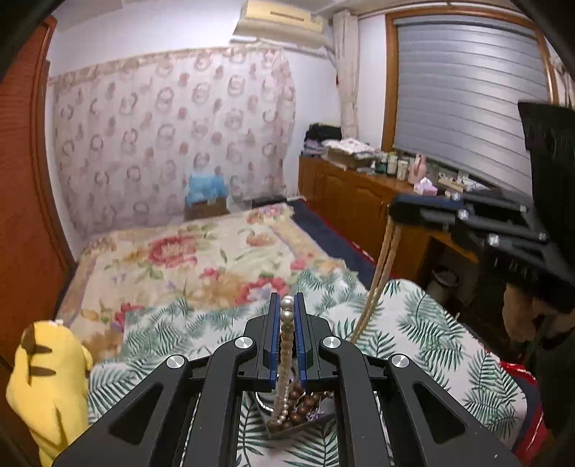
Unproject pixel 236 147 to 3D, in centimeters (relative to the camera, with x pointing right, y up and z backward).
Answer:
(-46.3, 89.0, -184.3)

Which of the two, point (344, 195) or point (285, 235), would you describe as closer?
point (285, 235)

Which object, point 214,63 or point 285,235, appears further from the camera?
point 214,63

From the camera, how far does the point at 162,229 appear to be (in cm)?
116.4

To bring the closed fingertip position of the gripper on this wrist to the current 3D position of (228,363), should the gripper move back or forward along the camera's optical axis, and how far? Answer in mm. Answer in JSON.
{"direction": "back", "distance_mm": 64}

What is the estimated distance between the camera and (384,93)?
59.04 inches

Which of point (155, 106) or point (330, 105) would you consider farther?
point (330, 105)

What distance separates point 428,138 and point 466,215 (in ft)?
5.975

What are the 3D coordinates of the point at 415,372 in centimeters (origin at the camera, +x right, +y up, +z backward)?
(4.3, -4.3, -5.6)

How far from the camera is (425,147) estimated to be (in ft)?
4.618

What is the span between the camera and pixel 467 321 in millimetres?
1166

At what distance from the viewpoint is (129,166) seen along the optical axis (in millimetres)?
1425

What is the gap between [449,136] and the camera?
3.876 feet

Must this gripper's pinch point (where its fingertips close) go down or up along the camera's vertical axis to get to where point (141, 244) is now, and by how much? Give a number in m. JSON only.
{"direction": "up", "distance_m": 0.038}

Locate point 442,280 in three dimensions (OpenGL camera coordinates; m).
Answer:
(1.139, -0.258, -1.316)

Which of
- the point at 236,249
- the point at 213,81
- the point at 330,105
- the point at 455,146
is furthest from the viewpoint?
the point at 330,105

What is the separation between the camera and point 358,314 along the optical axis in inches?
14.66

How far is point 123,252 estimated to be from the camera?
36.40 inches

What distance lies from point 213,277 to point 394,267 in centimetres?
121.6

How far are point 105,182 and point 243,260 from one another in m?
1.531

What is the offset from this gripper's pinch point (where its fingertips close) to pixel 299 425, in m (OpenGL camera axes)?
(0.012, -0.153, -0.042)

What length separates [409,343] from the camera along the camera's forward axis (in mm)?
318

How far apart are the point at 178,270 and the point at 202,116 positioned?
140.8cm

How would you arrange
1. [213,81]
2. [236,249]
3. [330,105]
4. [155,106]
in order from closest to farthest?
[236,249] → [155,106] → [213,81] → [330,105]

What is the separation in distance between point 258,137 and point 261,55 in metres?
0.847

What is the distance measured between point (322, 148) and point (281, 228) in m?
1.114

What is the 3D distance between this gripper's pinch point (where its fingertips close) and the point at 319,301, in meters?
0.581
